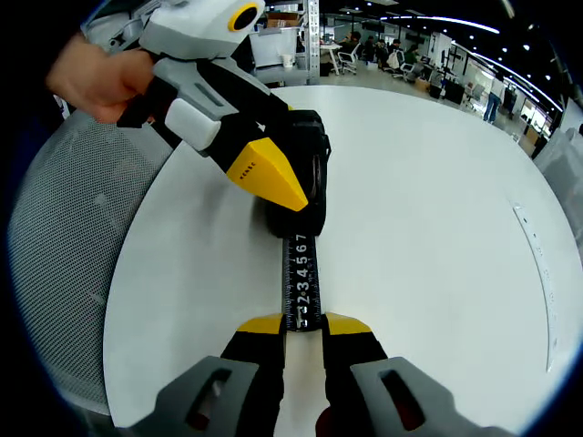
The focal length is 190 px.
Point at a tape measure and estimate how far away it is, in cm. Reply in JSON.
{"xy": [302, 309], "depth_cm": 11.6}
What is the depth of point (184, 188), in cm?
21.3
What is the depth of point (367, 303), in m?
0.129
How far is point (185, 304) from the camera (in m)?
0.132
